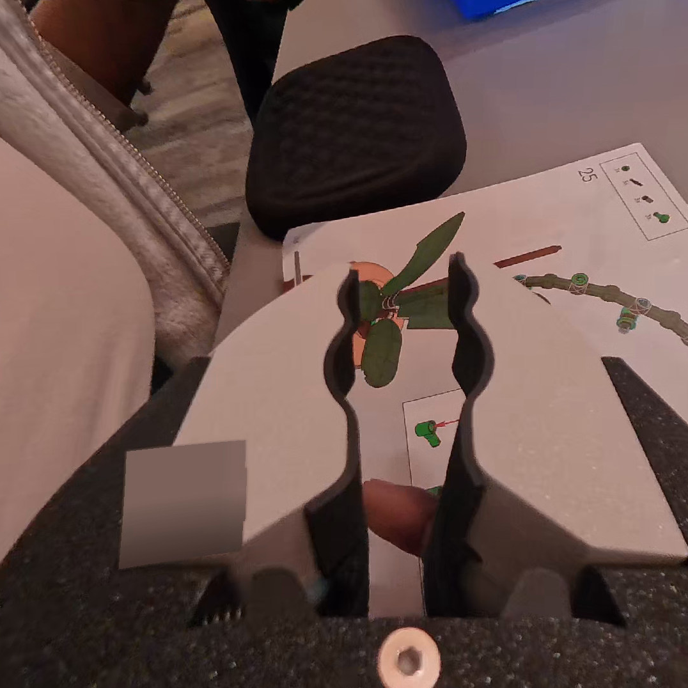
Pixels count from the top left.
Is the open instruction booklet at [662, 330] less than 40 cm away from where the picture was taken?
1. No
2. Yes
2. Yes
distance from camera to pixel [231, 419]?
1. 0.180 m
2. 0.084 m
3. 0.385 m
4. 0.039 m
2. 0.084 m
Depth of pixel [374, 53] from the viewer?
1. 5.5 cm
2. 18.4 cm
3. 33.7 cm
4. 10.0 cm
3. 33.7 cm
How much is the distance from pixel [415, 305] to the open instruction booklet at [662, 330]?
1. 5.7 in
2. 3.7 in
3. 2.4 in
2. 3.7 in
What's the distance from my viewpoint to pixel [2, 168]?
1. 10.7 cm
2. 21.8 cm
2. 21.8 cm
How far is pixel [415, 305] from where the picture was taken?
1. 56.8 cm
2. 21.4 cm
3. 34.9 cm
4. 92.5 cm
2. 21.4 cm
